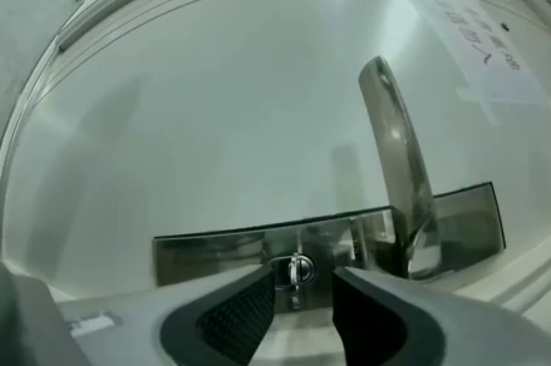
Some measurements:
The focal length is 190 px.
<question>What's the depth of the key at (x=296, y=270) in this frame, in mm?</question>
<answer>125 millimetres</answer>
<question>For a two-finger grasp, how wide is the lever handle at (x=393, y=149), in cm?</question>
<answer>2.3 centimetres</answer>
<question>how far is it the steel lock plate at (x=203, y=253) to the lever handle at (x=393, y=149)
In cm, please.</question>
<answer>15.6 centimetres</answer>
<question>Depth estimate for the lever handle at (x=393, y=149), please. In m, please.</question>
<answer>0.096 metres</answer>
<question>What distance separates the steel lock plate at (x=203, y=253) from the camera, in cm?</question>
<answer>13.5 centimetres</answer>
